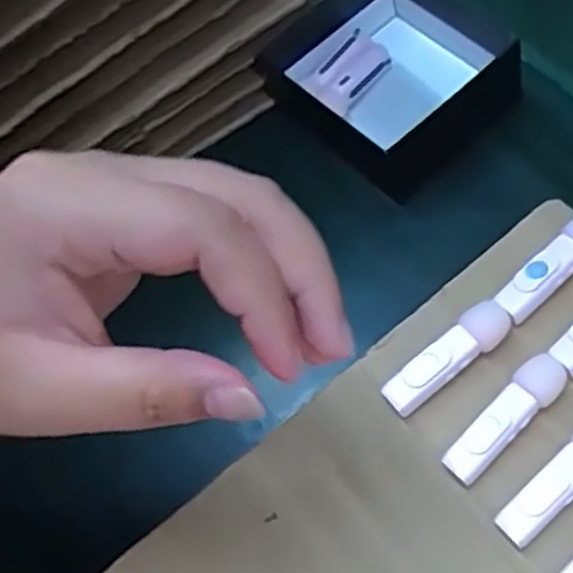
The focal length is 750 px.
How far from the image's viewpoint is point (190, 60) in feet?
1.458

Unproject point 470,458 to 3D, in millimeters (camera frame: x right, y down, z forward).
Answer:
(74, 70, 290)

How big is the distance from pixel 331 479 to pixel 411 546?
45 mm

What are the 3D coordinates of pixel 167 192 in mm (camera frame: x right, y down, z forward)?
(-26, -21, 191)

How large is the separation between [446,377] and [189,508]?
4.83 inches

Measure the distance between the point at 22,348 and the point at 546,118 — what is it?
328 mm

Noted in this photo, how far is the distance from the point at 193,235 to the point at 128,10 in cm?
25.1

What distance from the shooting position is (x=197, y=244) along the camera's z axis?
0.608 ft

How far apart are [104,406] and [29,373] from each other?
0.060 ft

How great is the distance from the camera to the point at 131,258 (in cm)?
19.1

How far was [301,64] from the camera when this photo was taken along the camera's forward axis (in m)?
0.474

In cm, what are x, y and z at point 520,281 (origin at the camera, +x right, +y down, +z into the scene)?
(10.4, -0.2, 32.0)

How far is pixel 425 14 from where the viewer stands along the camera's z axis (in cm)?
49.6

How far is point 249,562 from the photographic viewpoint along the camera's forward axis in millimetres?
309

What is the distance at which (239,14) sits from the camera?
1.455 feet

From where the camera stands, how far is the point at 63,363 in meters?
0.195

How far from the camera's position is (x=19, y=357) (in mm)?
194
